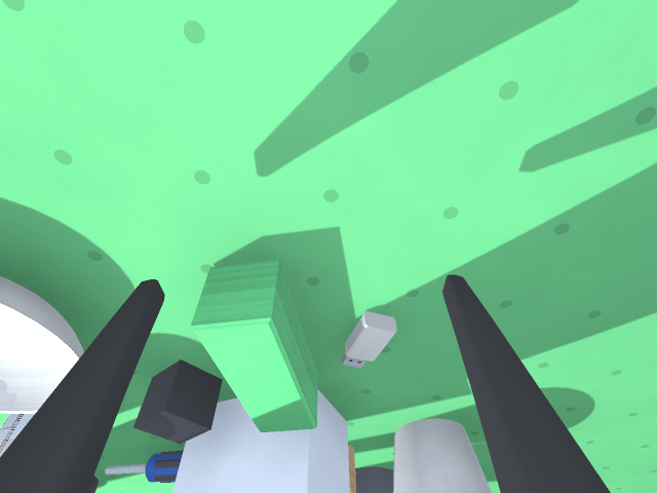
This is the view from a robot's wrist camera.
**distance camera the plug seen at [369, 339]
I need it in millimeters.**
195 mm

**How much distance lies between the screwdriver seen at [154, 468] and the block seen at [259, 344], point to point? I need it in millimeters.**
231 mm

**What's the distance from my viewpoint to the spot at pixel [239, 77]? I need it in millimeters.**
119 mm

**need distance the spot at pixel [121, 270] to the plug seen at [369, 339]
I need it in millimeters.**
124 mm

**Depth of the screwdriver seen at [154, 468] from the viewer? I need it in millimeters.**
302 mm

**Calculate the distance from the spot at pixel [592, 133] to the spot at pixel [239, 77]. I need it in millimeters.**
121 mm

